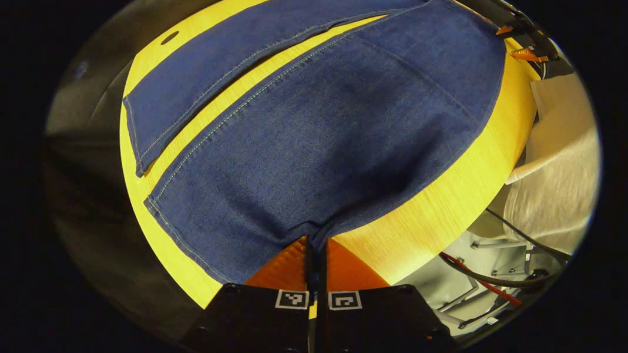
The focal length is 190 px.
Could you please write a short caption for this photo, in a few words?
Gripper pinching fabric on a table

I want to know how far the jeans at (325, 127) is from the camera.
5.4 inches

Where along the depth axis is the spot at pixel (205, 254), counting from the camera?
5.4 inches

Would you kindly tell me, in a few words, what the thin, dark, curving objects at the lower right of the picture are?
Cables

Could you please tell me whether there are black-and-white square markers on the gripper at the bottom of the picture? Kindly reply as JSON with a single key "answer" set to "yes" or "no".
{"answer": "yes"}

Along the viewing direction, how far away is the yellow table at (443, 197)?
4.9 inches

